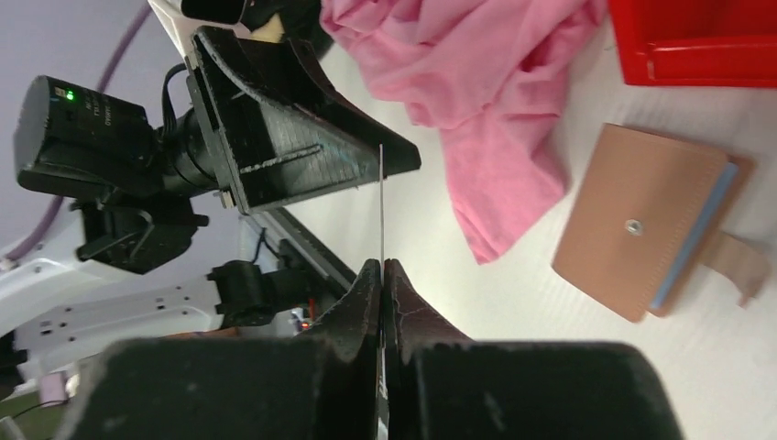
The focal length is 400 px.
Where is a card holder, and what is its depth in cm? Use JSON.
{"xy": [662, 187], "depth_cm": 21.4}
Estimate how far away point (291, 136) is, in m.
0.20
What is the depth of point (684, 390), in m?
0.24
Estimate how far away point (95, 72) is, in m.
0.59
